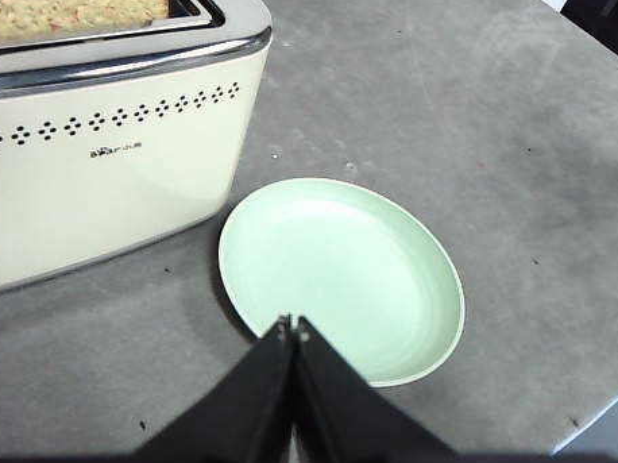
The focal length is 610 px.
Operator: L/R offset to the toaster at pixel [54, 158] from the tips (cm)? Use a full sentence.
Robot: Taken left-right from the claw, the toaster at pixel [54, 158] is located 13.2 centimetres left.
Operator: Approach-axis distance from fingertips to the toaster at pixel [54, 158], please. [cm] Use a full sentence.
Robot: Looking down the gripper's axis, the fingertips are behind the toaster at pixel [54, 158] by 21.5 centimetres.
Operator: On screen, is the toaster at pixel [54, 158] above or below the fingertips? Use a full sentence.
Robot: The toaster at pixel [54, 158] appears above the fingertips in the photo.
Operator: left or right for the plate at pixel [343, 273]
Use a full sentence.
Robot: The lateral correction needed for the plate at pixel [343, 273] is to the right.
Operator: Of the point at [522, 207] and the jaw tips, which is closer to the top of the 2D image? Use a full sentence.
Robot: The point at [522, 207] is nearer the top of the 2D image than the jaw tips.
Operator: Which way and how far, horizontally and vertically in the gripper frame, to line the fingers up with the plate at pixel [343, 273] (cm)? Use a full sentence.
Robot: To line the gripper up with the plate at pixel [343, 273] in its own frame, it should move 4.3 centimetres right and 15.4 centimetres down.
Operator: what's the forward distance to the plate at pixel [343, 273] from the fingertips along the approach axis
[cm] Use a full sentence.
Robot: For the fingertips to be even with the plate at pixel [343, 273], the arm must advance 34.4 centimetres.
